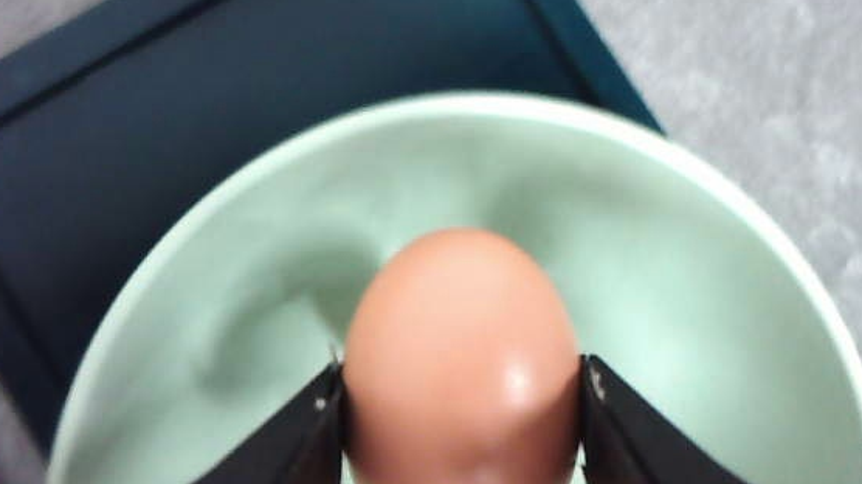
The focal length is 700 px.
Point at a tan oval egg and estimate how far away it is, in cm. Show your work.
Pixel: (461, 365)
Edges: (349, 399), (575, 404)
Span in the image = sqrt((575 - 349)**2 + (404 - 399)**2) = 226 px
Real span ~ 3.7 cm
Depth = focal length * real span / span in the image = 700 * 3.7 / 226 = 11.5 cm
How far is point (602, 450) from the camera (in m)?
0.104
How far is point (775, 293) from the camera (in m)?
0.125
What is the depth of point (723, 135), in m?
0.188
